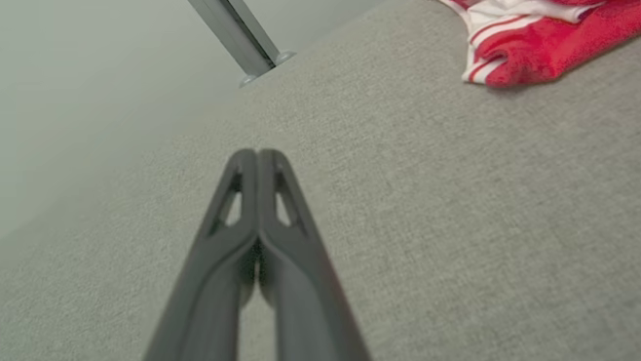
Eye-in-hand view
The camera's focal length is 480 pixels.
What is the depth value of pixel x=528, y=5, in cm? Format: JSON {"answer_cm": 26.3}
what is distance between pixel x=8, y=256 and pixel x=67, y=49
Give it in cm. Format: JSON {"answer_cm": 35.3}
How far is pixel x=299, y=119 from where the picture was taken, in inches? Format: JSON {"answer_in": 13.0}
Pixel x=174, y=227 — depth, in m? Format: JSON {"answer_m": 0.314}
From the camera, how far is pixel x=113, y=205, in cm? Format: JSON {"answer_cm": 39.2}
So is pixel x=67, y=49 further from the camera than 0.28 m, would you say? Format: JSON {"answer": true}
